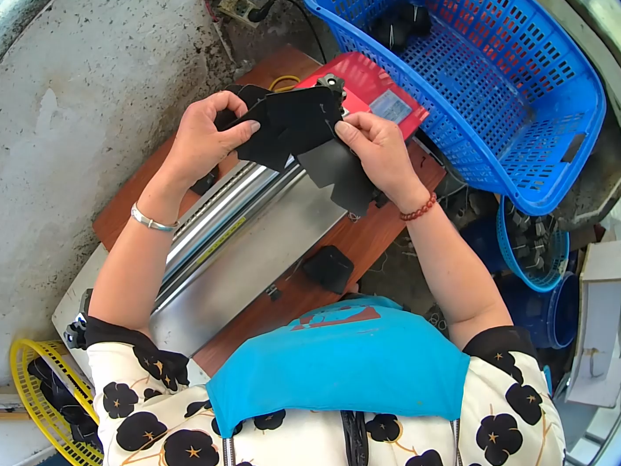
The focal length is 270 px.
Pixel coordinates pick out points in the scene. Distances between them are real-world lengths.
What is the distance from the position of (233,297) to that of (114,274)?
0.33 metres

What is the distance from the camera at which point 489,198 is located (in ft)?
4.69

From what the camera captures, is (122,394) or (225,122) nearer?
(122,394)

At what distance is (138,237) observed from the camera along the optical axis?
23.5 cm

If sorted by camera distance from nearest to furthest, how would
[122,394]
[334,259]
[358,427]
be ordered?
[358,427] < [122,394] < [334,259]

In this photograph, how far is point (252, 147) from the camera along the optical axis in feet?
1.02

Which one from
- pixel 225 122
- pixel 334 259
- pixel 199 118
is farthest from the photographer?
pixel 334 259

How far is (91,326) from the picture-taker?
0.22 m

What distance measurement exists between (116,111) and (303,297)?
0.61 m

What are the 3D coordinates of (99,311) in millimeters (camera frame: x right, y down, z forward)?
(-227, 88, 217)

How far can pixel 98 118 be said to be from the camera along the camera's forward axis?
0.41m

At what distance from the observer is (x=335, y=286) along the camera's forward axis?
1.895 ft

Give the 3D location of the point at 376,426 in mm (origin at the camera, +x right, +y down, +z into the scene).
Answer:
(50, 135, 149)

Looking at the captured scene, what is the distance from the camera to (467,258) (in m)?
0.29

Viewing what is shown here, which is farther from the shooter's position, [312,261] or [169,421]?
[312,261]

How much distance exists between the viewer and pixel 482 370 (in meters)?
0.18

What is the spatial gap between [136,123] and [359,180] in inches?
22.44

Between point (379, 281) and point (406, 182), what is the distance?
3.876ft

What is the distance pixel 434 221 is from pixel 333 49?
0.85 metres

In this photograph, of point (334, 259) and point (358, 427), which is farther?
point (334, 259)

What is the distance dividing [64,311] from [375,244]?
37.09 inches

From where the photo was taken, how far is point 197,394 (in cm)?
21.7

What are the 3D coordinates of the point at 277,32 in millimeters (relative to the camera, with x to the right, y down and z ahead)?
(-84, -636, 678)
